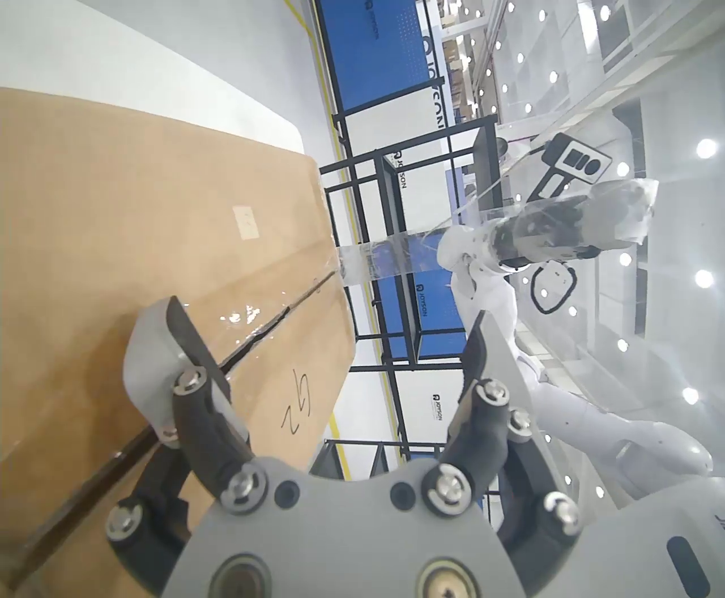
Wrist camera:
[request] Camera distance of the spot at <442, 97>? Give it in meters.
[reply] 2.471 meters.
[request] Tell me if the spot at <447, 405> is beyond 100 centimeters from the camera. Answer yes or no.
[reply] Yes.
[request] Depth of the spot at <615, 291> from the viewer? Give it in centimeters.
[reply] 373.6 centimeters.
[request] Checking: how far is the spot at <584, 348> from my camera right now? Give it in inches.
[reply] 158.9 inches.
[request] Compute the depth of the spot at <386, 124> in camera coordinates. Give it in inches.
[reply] 105.5 inches.
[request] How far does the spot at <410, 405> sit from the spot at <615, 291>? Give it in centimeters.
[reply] 346.1 centimeters.
